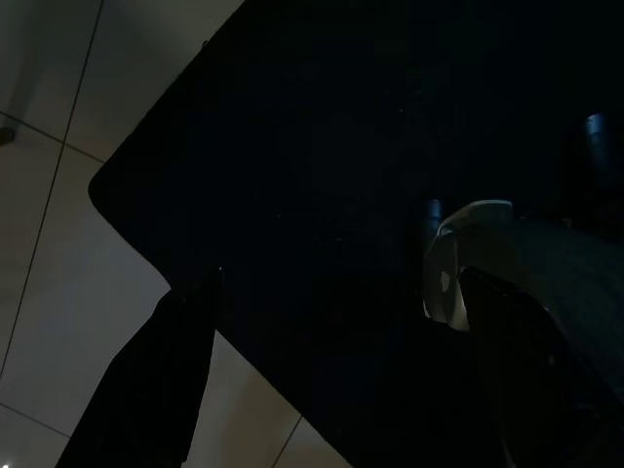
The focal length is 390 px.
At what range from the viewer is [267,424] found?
0.831m

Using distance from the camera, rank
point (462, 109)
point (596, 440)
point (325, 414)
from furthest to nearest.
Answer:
1. point (325, 414)
2. point (462, 109)
3. point (596, 440)

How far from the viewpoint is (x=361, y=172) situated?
2.122 feet

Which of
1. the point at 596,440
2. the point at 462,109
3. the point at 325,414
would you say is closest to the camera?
the point at 596,440

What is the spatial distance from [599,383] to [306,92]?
62.3 cm

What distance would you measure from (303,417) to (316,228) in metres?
0.409

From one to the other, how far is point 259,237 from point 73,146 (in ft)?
1.420

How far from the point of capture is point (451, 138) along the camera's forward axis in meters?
0.616

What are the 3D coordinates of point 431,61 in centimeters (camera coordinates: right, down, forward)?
(17.9, -26.4, 59.6)

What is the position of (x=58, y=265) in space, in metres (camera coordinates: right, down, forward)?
(-0.534, 0.067, 0.801)

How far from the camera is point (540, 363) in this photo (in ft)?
0.232

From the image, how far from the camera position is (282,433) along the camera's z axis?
32.68 inches

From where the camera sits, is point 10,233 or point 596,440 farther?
point 10,233

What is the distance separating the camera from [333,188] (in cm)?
65.8

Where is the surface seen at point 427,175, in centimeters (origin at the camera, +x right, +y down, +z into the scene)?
(18.0, -9.2, 62.1)

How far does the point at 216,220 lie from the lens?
709mm

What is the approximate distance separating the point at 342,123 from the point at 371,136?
2.03 inches

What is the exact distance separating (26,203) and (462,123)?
0.862 m

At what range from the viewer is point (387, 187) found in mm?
640

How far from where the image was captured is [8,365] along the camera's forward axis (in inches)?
34.04

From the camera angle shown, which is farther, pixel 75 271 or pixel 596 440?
pixel 75 271

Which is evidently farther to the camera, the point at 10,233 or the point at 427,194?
the point at 10,233

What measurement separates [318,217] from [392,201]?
0.128 m
